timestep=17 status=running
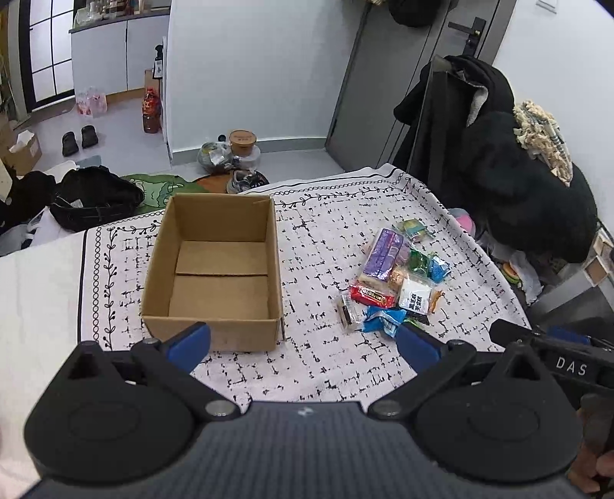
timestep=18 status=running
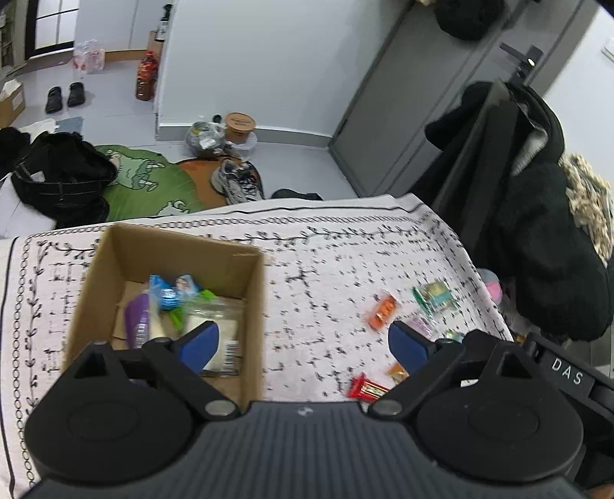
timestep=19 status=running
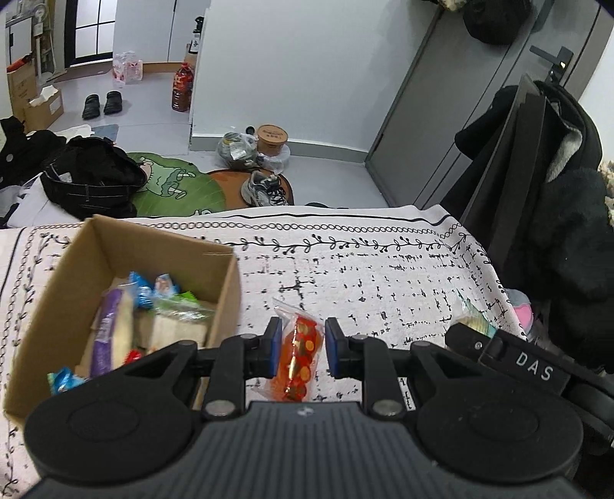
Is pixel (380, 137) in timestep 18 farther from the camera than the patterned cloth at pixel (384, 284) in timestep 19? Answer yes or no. Yes
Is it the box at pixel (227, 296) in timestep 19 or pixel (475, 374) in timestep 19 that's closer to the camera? Pixel (475, 374) in timestep 19
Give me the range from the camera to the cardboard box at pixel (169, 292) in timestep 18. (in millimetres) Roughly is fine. Roughly 258 mm
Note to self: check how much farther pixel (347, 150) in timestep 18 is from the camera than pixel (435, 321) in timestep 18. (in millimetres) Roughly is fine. Roughly 994 mm
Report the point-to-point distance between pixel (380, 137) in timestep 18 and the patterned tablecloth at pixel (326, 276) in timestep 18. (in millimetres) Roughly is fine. Roughly 1036 mm
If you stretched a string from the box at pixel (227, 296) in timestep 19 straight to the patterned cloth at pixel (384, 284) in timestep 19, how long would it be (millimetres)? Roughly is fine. Roughly 214 mm
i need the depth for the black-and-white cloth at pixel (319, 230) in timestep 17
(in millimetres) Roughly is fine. Roughly 506 mm
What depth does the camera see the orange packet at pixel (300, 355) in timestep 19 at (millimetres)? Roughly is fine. Roughly 141 mm
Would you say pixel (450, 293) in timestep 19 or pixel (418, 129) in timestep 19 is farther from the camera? Pixel (418, 129) in timestep 19
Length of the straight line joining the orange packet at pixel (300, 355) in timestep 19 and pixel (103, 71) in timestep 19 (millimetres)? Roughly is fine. Roughly 2715 mm
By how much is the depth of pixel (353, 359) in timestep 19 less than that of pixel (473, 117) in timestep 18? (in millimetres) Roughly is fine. 421 mm
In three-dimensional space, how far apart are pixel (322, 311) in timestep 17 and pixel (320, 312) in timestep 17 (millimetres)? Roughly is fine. Roughly 4 mm
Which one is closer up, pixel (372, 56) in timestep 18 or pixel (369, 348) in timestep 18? Pixel (369, 348) in timestep 18
